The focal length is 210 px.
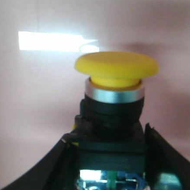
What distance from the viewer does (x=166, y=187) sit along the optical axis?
7.8cm

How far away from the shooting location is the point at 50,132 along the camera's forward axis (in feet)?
0.61

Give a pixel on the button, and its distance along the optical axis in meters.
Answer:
(116, 65), 0.089 meters

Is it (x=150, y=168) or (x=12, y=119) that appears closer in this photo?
(x=150, y=168)

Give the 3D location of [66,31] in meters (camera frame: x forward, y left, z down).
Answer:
(0.162, 0.022, -0.048)

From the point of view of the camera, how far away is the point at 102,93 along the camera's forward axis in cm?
9.1

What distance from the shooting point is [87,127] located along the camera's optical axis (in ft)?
0.35

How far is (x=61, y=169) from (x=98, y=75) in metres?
0.04

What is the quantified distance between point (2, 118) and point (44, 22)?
8.6 centimetres

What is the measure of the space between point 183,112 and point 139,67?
0.344 feet

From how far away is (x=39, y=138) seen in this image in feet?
0.62

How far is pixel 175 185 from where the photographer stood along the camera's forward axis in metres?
0.07

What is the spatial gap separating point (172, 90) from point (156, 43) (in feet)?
0.13

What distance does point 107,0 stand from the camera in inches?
6.07

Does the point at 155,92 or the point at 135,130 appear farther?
the point at 155,92

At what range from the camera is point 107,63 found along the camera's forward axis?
9.1cm

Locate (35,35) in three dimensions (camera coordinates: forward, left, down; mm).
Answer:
(165, 45, -45)
